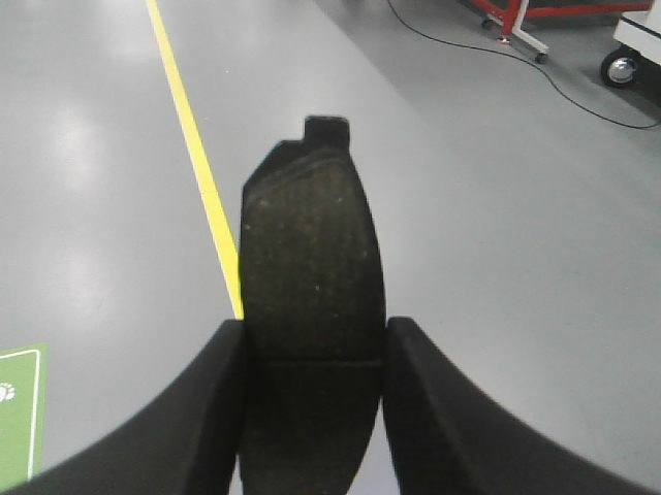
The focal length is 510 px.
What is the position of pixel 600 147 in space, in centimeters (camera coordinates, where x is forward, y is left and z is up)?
(214.6, -118.1, 32.4)

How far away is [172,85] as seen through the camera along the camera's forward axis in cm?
227.2

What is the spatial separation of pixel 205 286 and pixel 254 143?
29.24 inches

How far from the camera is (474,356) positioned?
4.244 feet

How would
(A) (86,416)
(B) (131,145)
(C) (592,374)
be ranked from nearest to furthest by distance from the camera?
(A) (86,416)
(C) (592,374)
(B) (131,145)

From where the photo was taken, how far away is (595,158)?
2.083 meters

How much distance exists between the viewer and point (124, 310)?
1322 mm

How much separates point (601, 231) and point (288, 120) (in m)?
1.234

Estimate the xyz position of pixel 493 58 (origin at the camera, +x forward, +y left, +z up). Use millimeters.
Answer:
(2788, -953, 911)

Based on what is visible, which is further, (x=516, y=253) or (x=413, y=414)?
(x=516, y=253)

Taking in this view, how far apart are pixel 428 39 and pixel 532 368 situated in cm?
217.0

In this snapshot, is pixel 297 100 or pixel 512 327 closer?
pixel 512 327

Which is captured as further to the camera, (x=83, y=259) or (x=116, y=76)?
(x=116, y=76)

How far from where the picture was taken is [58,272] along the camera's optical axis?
4.600ft

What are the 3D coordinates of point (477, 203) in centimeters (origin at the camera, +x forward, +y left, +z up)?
(178.1, -55.7, 7.5)

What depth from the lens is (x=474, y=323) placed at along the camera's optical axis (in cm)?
137.7

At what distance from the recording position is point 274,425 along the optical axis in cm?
12.1

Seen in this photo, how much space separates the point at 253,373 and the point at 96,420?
114.7 centimetres

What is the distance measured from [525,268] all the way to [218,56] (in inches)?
70.25

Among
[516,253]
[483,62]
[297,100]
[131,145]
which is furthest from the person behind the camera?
[483,62]

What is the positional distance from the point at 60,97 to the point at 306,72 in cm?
108.8

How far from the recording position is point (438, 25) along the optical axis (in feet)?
10.194

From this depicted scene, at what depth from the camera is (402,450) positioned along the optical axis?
0.346 ft
